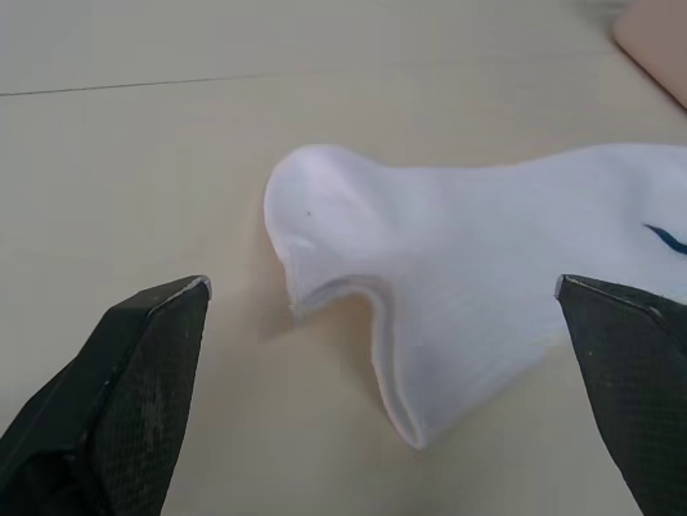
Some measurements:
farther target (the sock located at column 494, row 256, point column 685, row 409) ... the sock located at column 494, row 256
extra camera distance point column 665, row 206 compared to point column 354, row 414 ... 11.0 cm
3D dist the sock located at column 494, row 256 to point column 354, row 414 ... 8.7 cm
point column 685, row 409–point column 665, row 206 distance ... 21.6 cm
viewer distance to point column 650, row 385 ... 7.3 cm
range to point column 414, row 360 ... 15.1 cm
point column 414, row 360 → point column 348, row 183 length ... 7.1 cm
